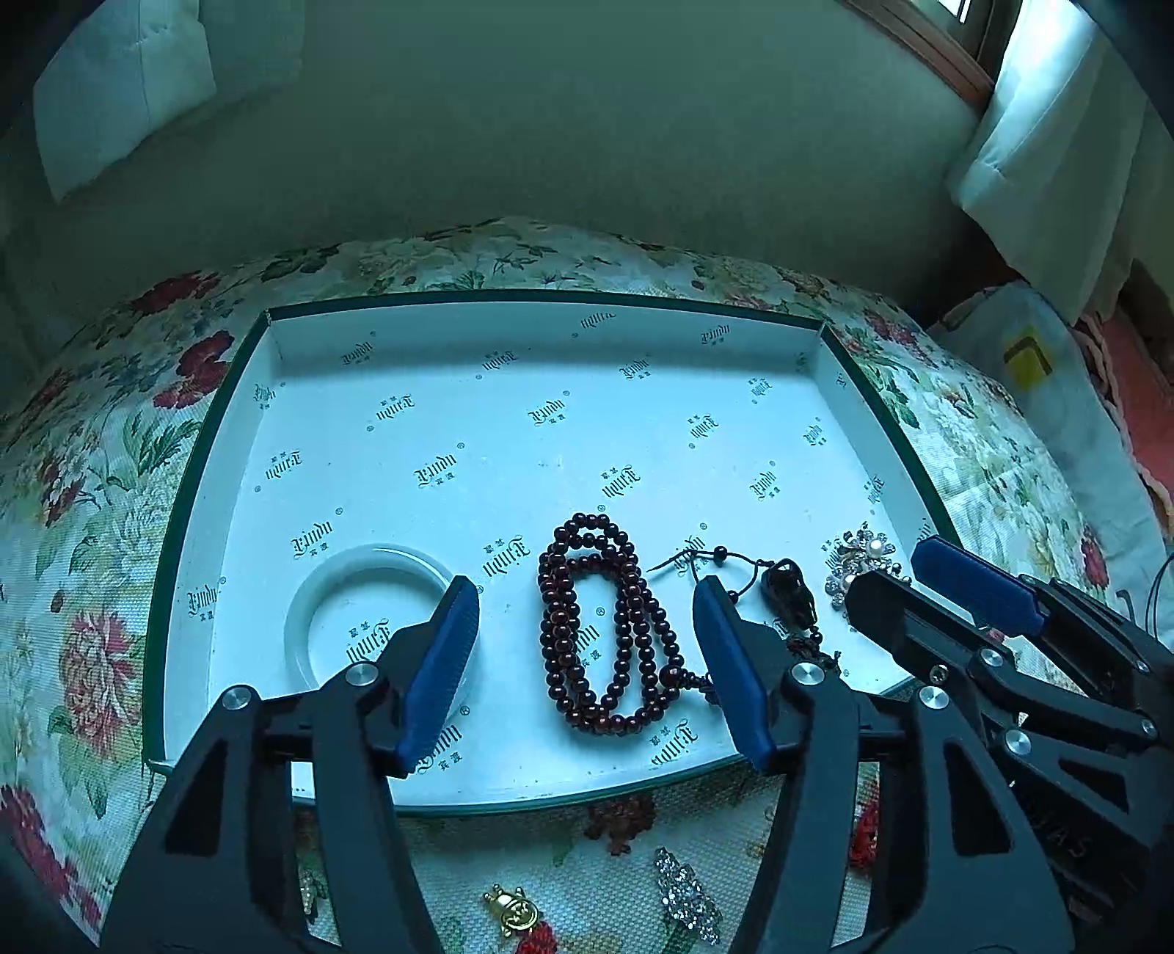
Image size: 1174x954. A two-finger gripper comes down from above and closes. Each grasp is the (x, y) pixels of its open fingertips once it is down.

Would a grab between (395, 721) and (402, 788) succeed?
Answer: No

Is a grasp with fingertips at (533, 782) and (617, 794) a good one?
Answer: No

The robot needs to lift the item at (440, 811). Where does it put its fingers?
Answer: [[558, 750], [574, 830]]

